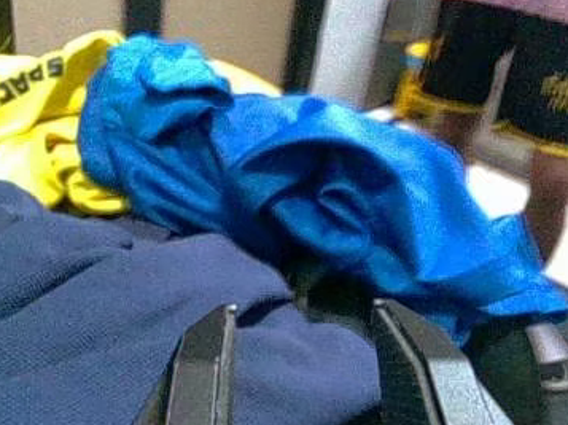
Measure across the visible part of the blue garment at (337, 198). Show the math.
Physical size ≈ 30.4 cm
Edges: (84, 101), (547, 279)
Size in pixels = sqrt((547 - 84)^2 + (279 - 101)^2) = 496 px
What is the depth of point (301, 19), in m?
1.07
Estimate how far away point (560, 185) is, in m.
1.15
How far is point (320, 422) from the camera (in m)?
0.20
